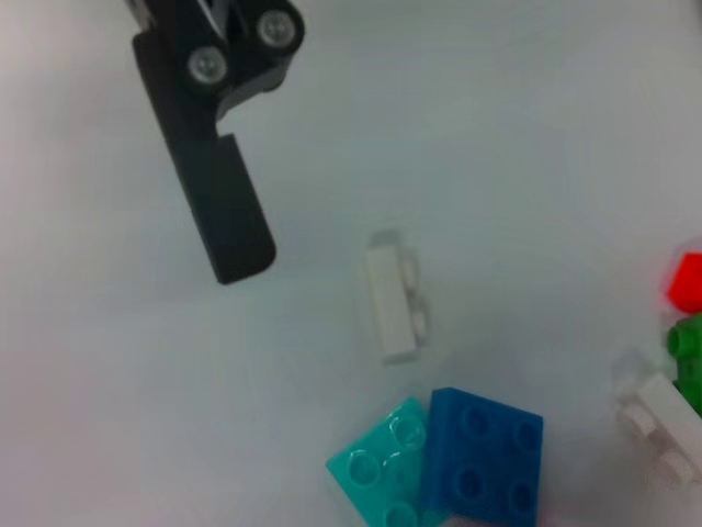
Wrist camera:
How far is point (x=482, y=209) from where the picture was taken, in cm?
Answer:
About 21.1 cm from the camera.
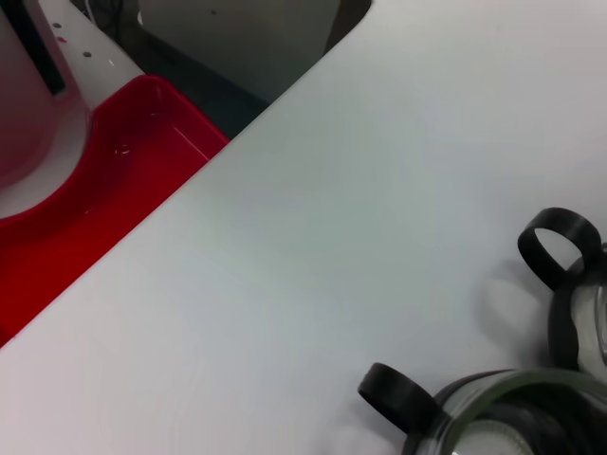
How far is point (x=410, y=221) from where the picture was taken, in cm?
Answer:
About 23.0 cm from the camera.
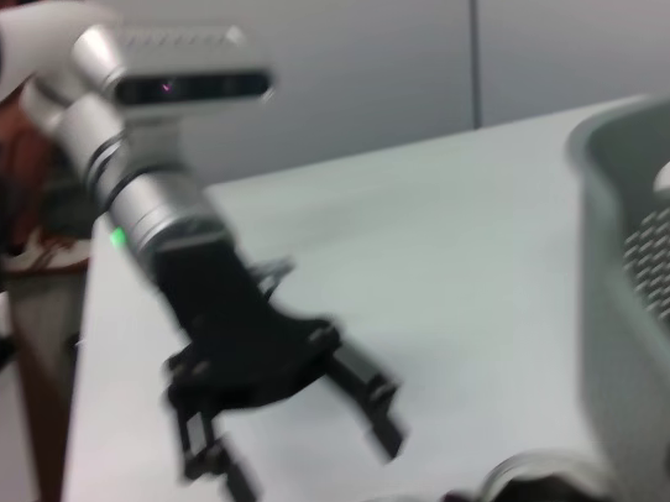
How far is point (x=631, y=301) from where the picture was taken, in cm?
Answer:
About 32.8 cm from the camera.
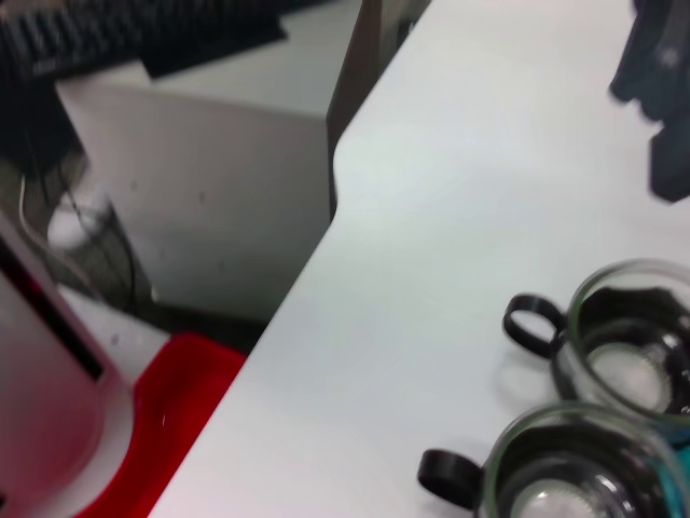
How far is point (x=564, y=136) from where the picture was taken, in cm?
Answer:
About 38.8 cm from the camera.
